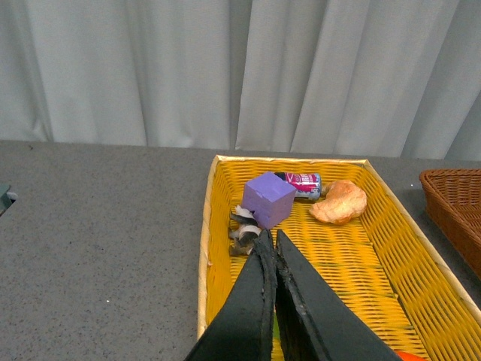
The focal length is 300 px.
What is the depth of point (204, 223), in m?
0.376
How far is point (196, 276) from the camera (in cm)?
39.5
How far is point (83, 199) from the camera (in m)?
0.505
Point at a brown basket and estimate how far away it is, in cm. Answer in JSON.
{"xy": [452, 189], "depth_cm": 53.7}
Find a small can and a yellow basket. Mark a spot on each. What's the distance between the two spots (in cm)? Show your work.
Small can: at (308, 184), depth ≈ 49.6 cm
Yellow basket: at (378, 261), depth ≈ 42.6 cm
Difference in the image plane ≈ 13.9 cm
Depth difference = 49.6 − 42.6 = 7.0 cm
Total distance = √(difference in the image plane² + depth difference²) = √(13.9² + 7.0²) = 15.6 cm
